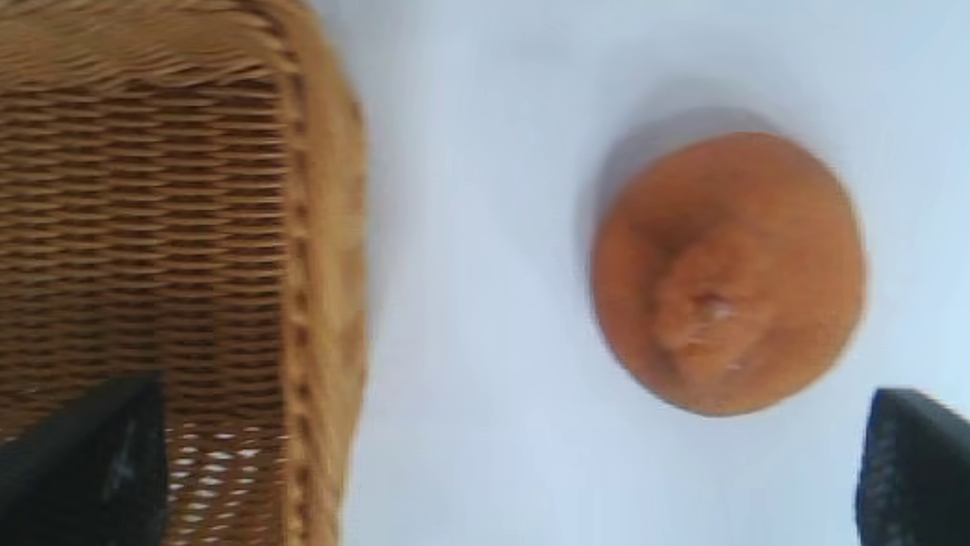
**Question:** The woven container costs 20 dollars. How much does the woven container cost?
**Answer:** 20 dollars

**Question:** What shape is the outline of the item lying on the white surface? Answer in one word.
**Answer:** Round

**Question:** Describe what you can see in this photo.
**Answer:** A brown woven basket stands on the left, on a white surface. To its right lies an orange-brown object with a bumpy, raised part in the middle, possibly a fruit. Dark gripper fingers show at the lower left and lower right edges, and the picture is rather blurry.

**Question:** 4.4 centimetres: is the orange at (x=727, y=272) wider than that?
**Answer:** yes

